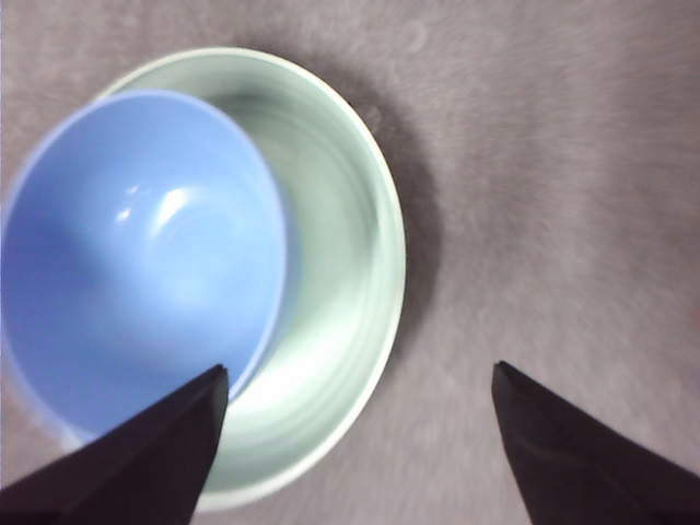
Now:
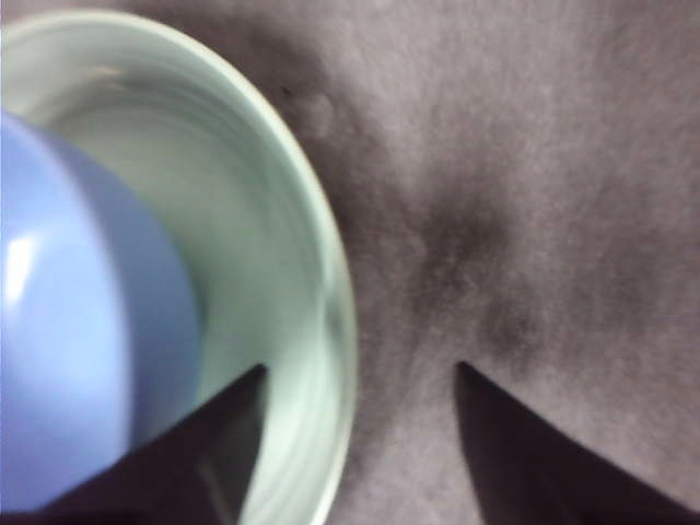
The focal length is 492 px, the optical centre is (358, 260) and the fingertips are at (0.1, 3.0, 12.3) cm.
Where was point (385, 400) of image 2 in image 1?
[417, 305]
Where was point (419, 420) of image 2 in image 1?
[440, 317]
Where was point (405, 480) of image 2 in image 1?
[431, 358]
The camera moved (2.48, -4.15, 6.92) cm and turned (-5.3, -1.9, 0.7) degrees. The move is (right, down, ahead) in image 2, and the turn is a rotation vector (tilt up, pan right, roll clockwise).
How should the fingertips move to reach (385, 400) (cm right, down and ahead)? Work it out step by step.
Match in image 1: (417, 305)
Lens distortion: small
Without the rotation = (417, 305) rotated by (5.3, 1.9, -0.7) degrees = (434, 259)
Disparity in y = 259 - 400 = -141 px
Pixels from centre = 259 - 260 = -1 px
Depth = (focal length * move down - pixels from centre * move ahead) / disparity = (492 * (-4.15) - (-1) * 6.92) / (-141) = (-2041.8 - (-6.92)) / (-141) = -2034.88 / (-141) = 14.4 cm
Right of the camera = (x - centre x) * depth / focal length = (385 - 358) * 14.4 / 492 = 0.8 cm
Down from the camera = (y - centre y) * depth / focal length = (400 - 260) * 14.4 / 492 = 4.1 cm
From the fingertips = (right, down, depth) - fingertips = (0.8, 4.1, 14.4) - (0.1, 3.0, 12.3) = (0.7, 1.1, 2.1) cm
Between the fingers? no
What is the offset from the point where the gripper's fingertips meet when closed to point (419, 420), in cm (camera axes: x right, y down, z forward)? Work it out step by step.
Match in image 1: (440, 317)
Lens distortion: small
Without the rotation = (440, 317) rotated by (5.3, 1.9, -0.7) degrees = (457, 270)
Disparity in y = 270 - 420 = -150 px
Pixels from centre = 270 - 260 = 10 px
Depth = (focal length * move down - pixels from centre * move ahead) / disparity = (492 * (-4.15) - 10 * 6.92) / (-150) = (-2041.8 - 69.2) / (-150) = -2111 / (-150) = 14.1 cm
Right of the camera = (x - centre x) * depth / focal length = (419 - 358) * 14.1 / 492 = 1.7 cm
Down from the camera = (y - centre y) * depth / focal length = (420 - 260) * 14.1 / 492 = 4.6 cm
From the fingertips = (right, down, depth) - fingertips = (1.7, 4.6, 14.1) - (0.1, 3.0, 12.3) = (1.6, 1.6, 1.8) cm
Between the fingers? no
